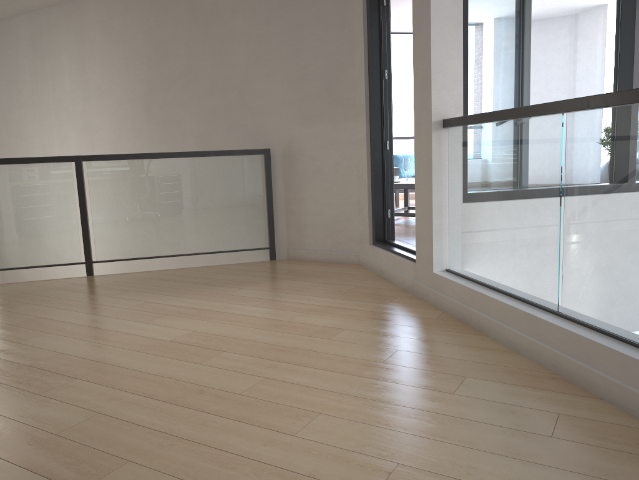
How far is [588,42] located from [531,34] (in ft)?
1.37

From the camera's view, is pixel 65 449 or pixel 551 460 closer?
pixel 551 460

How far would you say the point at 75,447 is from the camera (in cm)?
182

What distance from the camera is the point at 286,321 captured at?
313 cm

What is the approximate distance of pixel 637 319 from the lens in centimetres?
197

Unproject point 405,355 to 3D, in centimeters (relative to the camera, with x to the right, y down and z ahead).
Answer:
(40, 53, 253)

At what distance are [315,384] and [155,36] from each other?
445cm

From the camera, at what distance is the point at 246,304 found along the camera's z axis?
3.53 m

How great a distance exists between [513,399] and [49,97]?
6.28 meters

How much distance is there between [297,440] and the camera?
5.94 feet

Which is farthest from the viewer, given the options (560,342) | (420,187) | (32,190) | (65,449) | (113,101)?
(113,101)

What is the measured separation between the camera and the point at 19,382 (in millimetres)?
2396

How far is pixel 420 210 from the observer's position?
11.3 feet

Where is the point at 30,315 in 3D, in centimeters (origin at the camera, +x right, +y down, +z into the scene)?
(-181, 48, 347)

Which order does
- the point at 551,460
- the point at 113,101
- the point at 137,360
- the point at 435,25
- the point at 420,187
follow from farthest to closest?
the point at 113,101 > the point at 420,187 > the point at 435,25 > the point at 137,360 > the point at 551,460

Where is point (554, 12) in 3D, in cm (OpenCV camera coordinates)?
(148, -143, 349)

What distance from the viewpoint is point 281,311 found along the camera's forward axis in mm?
3341

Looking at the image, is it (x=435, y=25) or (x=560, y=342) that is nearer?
(x=560, y=342)

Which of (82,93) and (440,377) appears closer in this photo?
(440,377)

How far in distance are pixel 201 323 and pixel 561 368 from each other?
74.5 inches

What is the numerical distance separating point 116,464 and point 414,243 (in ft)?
12.2

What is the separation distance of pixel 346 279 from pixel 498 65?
70.7 inches

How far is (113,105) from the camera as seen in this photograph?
5.93m
